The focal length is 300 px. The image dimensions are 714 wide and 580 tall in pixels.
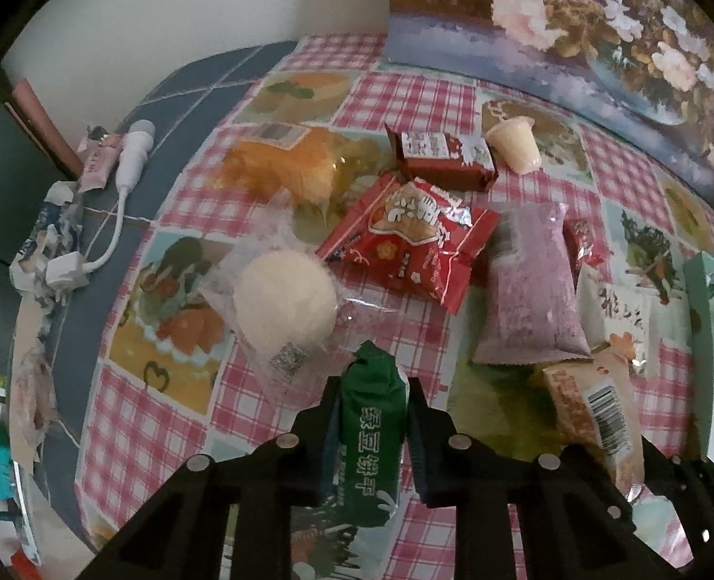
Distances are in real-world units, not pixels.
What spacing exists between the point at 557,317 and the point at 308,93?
310 mm

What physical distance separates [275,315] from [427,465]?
0.093m

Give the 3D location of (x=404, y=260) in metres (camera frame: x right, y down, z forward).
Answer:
(0.024, -0.015, 0.150)

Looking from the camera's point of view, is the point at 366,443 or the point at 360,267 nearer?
the point at 366,443

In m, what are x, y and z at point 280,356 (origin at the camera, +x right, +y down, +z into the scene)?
(-0.035, 0.030, 0.130)

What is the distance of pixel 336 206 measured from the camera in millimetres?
201

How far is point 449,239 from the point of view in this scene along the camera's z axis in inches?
5.79

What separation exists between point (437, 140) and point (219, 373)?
0.215 metres

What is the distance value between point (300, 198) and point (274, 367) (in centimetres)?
10.6

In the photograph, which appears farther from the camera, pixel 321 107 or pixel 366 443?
pixel 321 107

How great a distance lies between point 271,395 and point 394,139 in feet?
0.617

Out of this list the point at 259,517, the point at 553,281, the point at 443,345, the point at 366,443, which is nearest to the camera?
the point at 259,517

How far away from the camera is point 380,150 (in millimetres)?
220

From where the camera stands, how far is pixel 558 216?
15.3 centimetres

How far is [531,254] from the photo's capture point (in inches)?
5.37

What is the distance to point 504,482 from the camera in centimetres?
5.7

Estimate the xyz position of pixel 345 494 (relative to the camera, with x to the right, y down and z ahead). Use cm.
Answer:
(-0.5, 7.7, 9.3)

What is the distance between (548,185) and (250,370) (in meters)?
0.262

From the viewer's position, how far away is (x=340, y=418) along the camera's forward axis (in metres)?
0.102

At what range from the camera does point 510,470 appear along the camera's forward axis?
6.2 centimetres

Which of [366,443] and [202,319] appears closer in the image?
[366,443]

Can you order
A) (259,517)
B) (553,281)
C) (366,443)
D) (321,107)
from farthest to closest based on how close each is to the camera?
(321,107) > (553,281) > (366,443) > (259,517)

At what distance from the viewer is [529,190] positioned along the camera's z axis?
0.197m
